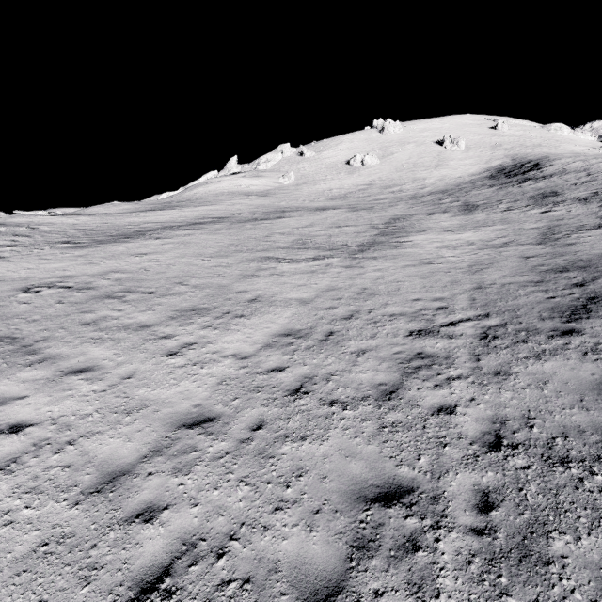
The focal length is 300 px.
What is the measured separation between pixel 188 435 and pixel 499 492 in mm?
5663

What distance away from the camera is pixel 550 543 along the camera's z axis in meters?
4.00

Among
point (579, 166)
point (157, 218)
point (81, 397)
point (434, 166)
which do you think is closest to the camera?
point (81, 397)

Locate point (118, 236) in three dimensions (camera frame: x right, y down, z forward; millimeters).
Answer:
(-14768, -5201, 24297)

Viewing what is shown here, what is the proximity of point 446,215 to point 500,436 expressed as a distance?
84.0 feet

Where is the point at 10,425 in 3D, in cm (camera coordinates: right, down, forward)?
(-637, 274, 661)

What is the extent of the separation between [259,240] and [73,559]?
63.3 ft

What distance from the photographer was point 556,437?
17.9ft

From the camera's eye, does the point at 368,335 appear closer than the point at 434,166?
Yes

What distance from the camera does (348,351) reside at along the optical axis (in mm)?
8727

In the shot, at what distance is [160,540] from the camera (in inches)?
175

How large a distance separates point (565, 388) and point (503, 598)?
4.79 meters

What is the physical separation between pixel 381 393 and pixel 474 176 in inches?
2545

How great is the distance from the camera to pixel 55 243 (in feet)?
73.6

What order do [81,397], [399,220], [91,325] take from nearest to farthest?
[81,397]
[91,325]
[399,220]

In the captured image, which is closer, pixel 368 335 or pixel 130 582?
pixel 130 582

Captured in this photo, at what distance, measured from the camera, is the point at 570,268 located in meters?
12.8

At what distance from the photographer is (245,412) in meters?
6.77

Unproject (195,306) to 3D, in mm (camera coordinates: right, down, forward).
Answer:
(-4205, 206, 11961)

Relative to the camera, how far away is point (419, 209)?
106 ft

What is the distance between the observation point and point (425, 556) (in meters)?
4.01

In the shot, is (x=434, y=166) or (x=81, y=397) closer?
(x=81, y=397)

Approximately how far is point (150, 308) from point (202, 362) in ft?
15.4
